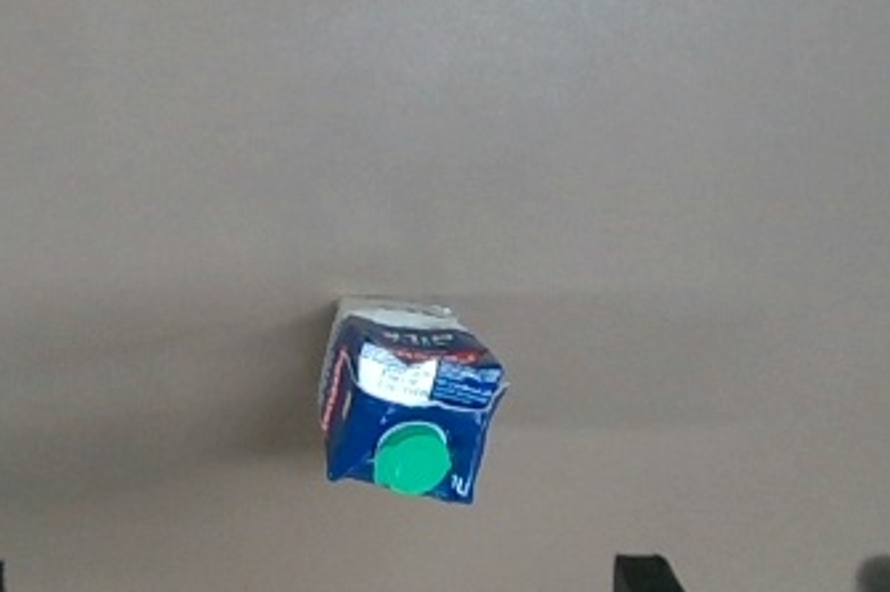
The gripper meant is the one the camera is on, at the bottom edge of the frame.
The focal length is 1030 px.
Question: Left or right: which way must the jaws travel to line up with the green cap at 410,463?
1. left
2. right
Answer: 2

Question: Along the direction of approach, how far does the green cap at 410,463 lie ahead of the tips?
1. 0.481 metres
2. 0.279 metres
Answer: 2

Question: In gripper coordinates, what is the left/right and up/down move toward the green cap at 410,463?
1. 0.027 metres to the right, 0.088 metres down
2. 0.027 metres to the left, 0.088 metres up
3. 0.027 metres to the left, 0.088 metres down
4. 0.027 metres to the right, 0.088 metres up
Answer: 1

